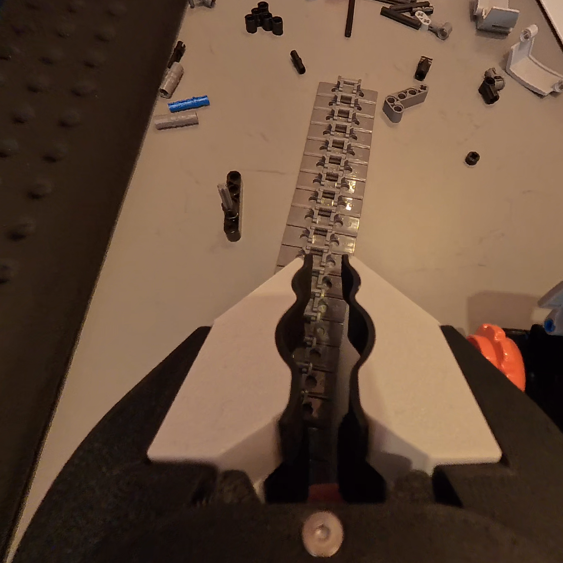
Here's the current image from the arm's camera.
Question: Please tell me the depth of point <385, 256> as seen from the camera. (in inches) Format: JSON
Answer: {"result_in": 7.1}

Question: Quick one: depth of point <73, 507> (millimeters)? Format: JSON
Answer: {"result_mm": 59}

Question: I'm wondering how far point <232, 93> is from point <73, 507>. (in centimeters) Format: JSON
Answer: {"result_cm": 23.1}

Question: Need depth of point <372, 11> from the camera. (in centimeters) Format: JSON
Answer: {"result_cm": 25.8}

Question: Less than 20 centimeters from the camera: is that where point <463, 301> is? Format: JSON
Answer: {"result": true}

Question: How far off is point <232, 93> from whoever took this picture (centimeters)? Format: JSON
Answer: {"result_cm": 23.1}

